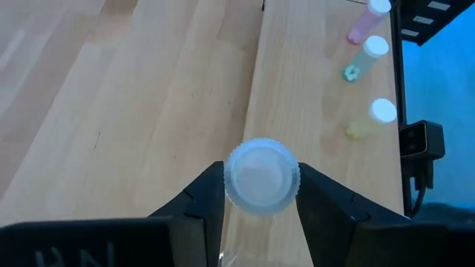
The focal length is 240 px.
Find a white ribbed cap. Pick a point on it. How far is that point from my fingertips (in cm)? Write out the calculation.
Where the fingertips would meet: at (261, 177), depth ≈ 11.0 cm
White ribbed cap: at (261, 176), depth ≈ 9.8 cm
Forward = object depth - fingertip depth = 9.8 - 11.0 = -1.2 cm
Right of the fingertips ≈ -0.1 cm
Down from the fingertips ≈ -0.2 cm
Total distance = √(forward² + right² + down²) = √((-1.2)² + (-0.1)² + (-0.2)²) = 1.2 cm
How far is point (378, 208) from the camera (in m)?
0.067
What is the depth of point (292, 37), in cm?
34.1
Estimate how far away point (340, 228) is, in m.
0.066
